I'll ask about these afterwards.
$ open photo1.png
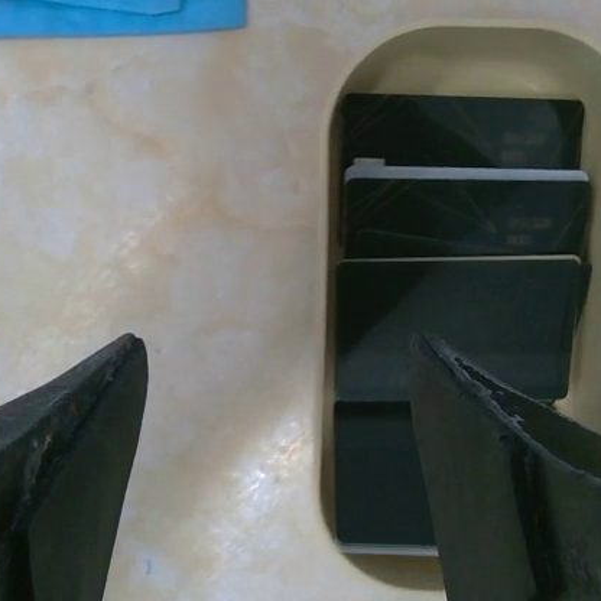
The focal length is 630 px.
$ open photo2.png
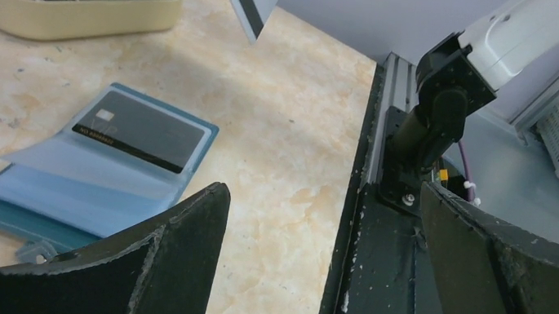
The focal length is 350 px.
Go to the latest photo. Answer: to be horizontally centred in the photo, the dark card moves right.
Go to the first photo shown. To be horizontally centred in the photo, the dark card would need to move left.
